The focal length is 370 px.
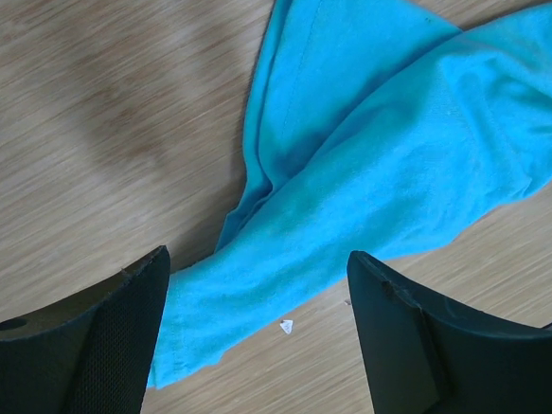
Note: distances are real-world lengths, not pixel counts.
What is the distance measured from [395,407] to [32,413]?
0.084 metres

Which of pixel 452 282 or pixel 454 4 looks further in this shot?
pixel 452 282

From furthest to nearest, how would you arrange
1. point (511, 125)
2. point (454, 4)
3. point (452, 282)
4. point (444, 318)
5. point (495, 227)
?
point (452, 282)
point (495, 227)
point (511, 125)
point (454, 4)
point (444, 318)

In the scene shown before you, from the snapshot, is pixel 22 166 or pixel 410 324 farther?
pixel 22 166

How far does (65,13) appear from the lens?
131 millimetres

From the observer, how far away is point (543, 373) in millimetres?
51

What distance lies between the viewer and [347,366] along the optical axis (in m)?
0.319

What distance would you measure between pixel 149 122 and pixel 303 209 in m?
0.080

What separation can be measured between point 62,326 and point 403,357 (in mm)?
78

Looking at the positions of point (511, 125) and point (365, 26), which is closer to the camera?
point (365, 26)

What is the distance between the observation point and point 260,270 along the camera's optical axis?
188mm

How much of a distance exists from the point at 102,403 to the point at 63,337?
0.027m

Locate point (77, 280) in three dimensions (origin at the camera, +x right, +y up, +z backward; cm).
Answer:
(-10.3, -3.8, -19.0)

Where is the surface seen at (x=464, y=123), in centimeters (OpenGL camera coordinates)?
(9.4, 4.2, -18.6)

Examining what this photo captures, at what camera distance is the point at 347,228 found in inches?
7.52

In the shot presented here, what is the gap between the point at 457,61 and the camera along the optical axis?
0.563ft

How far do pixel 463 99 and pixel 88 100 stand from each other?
173 millimetres

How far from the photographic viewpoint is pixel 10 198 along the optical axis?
15.8 cm

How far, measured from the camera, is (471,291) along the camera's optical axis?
31.8 cm

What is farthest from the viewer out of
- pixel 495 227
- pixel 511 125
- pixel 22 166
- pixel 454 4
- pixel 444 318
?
pixel 495 227

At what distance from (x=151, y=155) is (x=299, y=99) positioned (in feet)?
0.238

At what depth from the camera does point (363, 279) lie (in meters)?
0.127

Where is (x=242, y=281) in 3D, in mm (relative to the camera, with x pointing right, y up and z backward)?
(-17, -38, -190)
